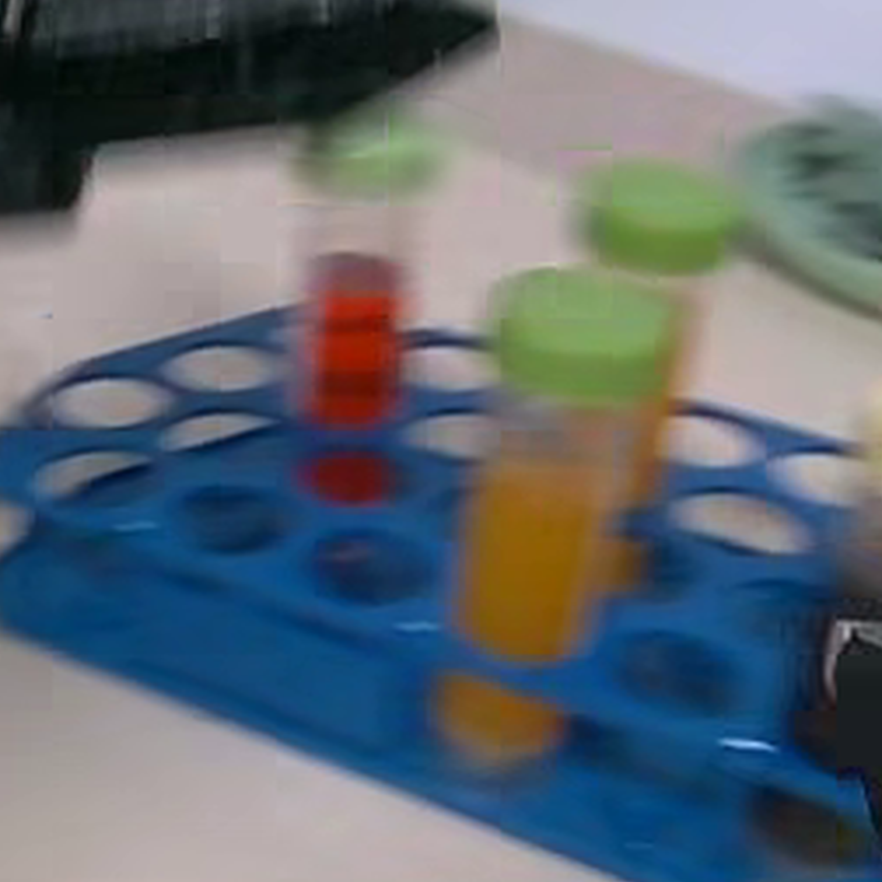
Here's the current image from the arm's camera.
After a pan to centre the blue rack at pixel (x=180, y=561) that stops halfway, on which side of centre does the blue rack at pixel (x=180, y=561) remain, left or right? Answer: left
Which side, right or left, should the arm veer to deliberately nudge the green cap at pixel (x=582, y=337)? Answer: right
